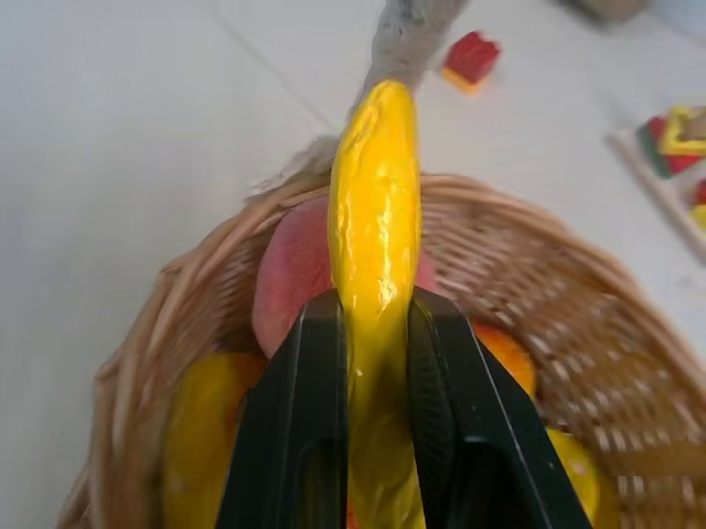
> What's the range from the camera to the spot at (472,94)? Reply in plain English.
From the lens, the spot at (472,94) is about 37 cm away.
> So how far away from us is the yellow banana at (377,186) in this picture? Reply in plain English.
Measured from the camera, the yellow banana at (377,186) is 9 cm away.
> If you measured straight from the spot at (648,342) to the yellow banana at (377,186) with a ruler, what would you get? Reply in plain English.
The segment joining the spot at (648,342) and the yellow banana at (377,186) has a length of 15 cm.
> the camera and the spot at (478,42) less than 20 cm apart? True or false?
false
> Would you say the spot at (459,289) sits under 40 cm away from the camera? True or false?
true
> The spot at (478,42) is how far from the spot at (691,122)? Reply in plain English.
The vector from the spot at (691,122) to the spot at (478,42) has a length of 18 cm.
